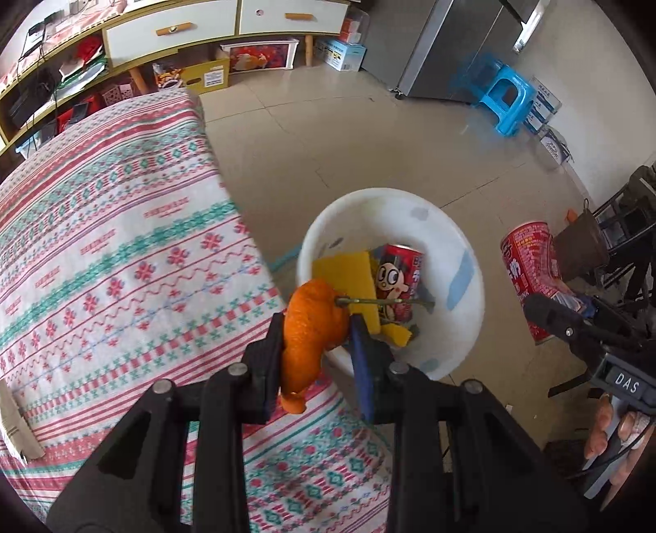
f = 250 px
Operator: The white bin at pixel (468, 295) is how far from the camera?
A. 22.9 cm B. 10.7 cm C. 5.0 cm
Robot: A
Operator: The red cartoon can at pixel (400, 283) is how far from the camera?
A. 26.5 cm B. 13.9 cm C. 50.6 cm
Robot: A
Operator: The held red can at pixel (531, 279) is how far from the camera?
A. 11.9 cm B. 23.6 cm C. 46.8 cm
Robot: A
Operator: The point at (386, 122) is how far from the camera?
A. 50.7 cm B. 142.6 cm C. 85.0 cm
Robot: C
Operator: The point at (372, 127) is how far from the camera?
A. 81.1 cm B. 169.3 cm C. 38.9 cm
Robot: A
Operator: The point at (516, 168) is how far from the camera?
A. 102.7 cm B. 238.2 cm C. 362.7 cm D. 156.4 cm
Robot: A
